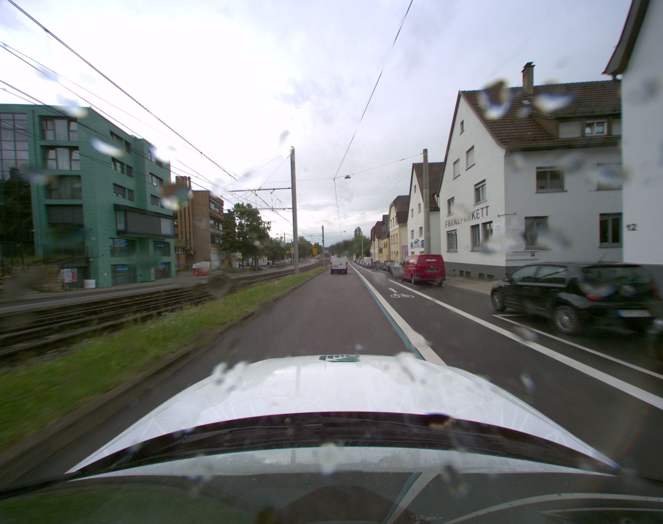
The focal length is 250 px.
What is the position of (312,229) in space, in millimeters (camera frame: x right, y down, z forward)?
(-3339, -4245, 34380)

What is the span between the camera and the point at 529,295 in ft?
20.1

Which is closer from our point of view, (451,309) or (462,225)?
(451,309)

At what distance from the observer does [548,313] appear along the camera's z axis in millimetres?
5547

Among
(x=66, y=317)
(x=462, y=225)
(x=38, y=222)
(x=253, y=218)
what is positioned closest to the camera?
(x=66, y=317)

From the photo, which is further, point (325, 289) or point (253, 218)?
point (253, 218)

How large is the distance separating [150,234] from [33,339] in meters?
31.5

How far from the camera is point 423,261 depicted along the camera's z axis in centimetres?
1508

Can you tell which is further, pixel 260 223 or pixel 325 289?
pixel 260 223

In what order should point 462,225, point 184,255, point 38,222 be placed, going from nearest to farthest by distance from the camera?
point 462,225, point 38,222, point 184,255

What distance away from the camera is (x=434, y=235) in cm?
2698

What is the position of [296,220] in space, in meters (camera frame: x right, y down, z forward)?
(-3.18, -3.20, 19.86)

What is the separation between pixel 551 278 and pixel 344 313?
5059 millimetres

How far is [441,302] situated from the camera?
29.6 ft

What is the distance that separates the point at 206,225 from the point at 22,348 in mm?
49325

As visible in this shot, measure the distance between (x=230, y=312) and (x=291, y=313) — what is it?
169 centimetres

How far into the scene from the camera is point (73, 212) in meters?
25.2

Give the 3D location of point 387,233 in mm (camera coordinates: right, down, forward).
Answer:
(11768, -6170, 56811)

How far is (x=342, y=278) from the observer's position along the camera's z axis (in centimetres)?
2156

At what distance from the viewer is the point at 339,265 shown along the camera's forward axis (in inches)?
1142

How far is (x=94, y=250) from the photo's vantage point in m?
25.3

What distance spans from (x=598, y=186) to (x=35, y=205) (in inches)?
1795

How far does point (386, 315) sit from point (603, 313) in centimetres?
437
